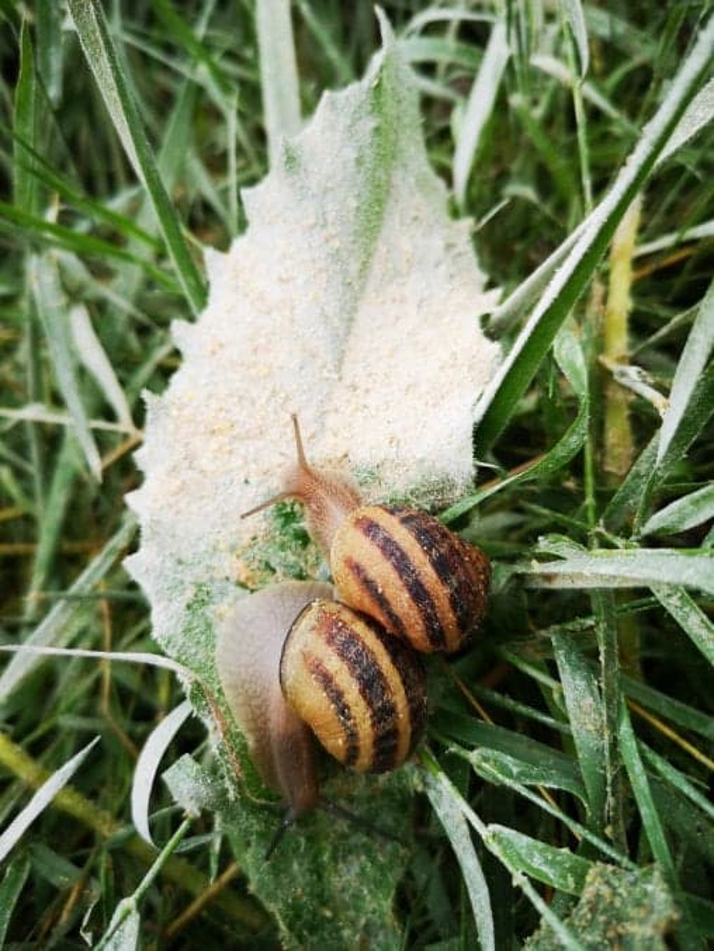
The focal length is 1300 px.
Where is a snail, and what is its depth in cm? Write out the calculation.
Position in the image: (318, 689)
Opposite edges: (239, 601), (391, 767)
Size in the image = sqrt((391 - 239)**2 + (767 - 601)**2) = 225 px
Actual size ~ 3.7 cm
Distance = focal length * actual size / size in the image = 1300 * 3.7 / 225 = 21.4 cm
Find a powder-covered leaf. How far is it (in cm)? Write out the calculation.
Position in the image: (360, 402)
Opposite edges: (283, 936), (388, 30)
Size in the image = sqrt((388 - 283)**2 + (936 - 30)**2) = 912 px
Actual size ~ 16.6 cm
Distance = focal length * actual size / size in the image = 1300 * 16.6 / 912 = 23.7 cm
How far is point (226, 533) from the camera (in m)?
0.23
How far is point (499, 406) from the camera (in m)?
0.22
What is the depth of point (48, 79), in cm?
26.2
